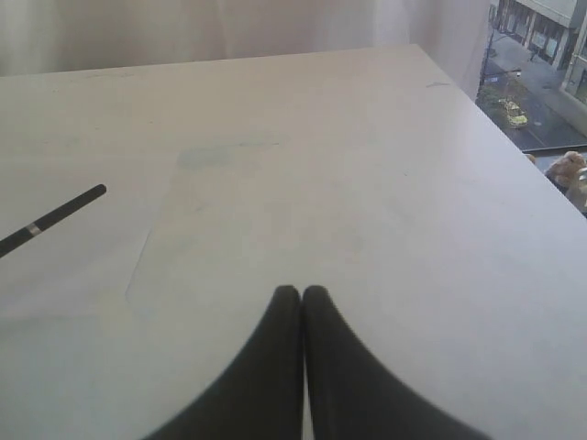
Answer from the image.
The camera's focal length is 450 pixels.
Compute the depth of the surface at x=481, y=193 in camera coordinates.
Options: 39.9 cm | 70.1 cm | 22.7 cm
39.9 cm
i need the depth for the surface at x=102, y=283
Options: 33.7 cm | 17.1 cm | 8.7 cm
33.7 cm
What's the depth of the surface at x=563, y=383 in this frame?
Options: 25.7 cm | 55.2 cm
25.7 cm
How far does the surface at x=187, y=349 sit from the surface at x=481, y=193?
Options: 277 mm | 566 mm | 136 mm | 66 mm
277 mm
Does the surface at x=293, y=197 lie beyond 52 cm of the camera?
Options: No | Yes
No
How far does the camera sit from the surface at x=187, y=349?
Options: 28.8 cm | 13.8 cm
28.8 cm
